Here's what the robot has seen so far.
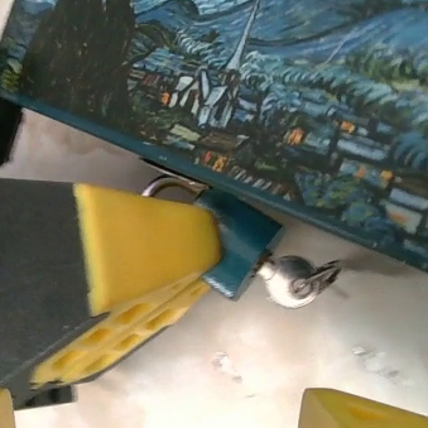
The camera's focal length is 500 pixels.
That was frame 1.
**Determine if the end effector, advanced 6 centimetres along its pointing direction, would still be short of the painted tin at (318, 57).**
no

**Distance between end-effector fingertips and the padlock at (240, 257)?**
5.1 centimetres, roughly.

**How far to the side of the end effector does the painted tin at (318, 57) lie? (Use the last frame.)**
Close to 3.1 centimetres to the right.

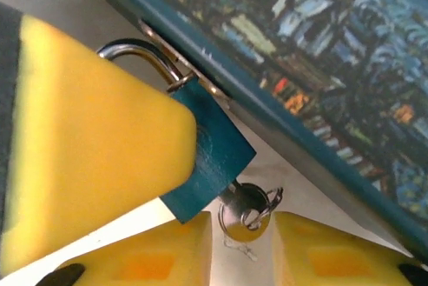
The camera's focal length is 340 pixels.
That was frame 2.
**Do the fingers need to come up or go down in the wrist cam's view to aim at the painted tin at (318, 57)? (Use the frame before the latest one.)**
Up.

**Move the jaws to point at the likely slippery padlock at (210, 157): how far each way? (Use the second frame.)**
Move the gripper 0.8 centimetres to the left and 2.6 centimetres up.

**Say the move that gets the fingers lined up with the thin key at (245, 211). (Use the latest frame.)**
0.1 centimetres to the right and 0.9 centimetres up.

